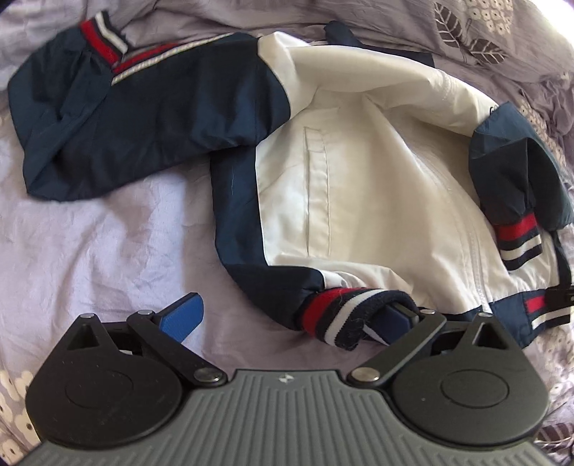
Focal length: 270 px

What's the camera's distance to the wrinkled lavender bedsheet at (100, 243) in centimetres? 15.1 centimeters
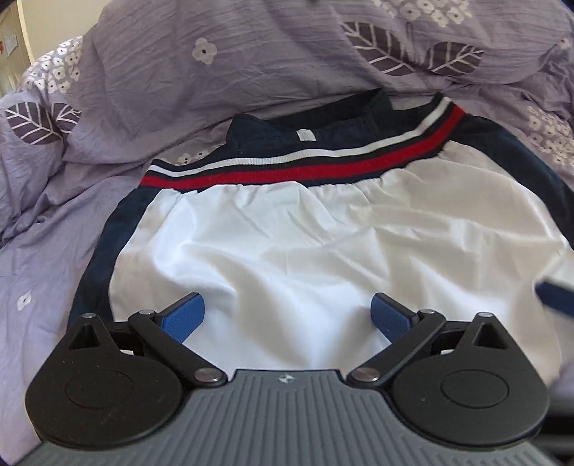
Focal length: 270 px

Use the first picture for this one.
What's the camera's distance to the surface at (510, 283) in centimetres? 15.9 centimeters
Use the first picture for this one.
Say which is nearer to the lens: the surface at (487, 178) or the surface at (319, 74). the surface at (487, 178)
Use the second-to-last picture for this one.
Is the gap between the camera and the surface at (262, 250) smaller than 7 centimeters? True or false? false
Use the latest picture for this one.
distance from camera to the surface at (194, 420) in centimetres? 4.4 centimeters
